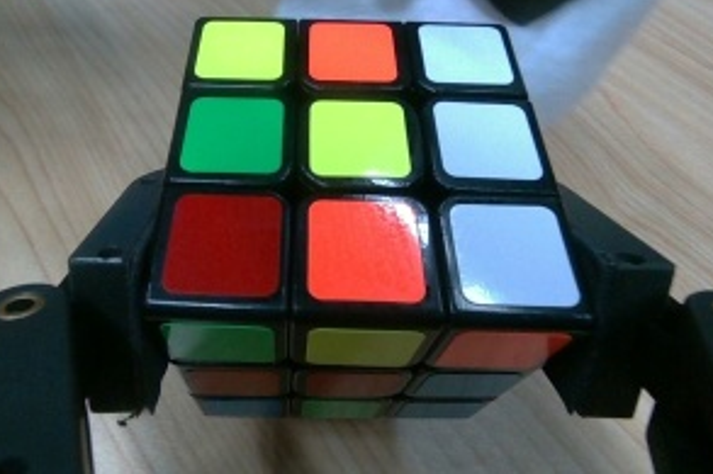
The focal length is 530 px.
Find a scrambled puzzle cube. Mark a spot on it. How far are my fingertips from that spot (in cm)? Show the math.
Where the fingertips would meet: pixel (330, 212), depth ~ 11.2 cm
Scrambled puzzle cube: pixel (358, 156), depth ~ 6.9 cm
Forward = object depth - fingertip depth = 6.9 - 11.2 = -4.3 cm
Right of the fingertips ~ 0.0 cm
Down from the fingertips ~ -1.0 cm
Distance = sqrt(forward**2 + right**2 + down**2) = sqrt((-4.3)**2 + 0.0**2 + (-1.0)**2) = 4.4 cm
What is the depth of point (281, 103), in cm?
7.4
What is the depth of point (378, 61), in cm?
7.9
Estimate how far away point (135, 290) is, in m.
0.062
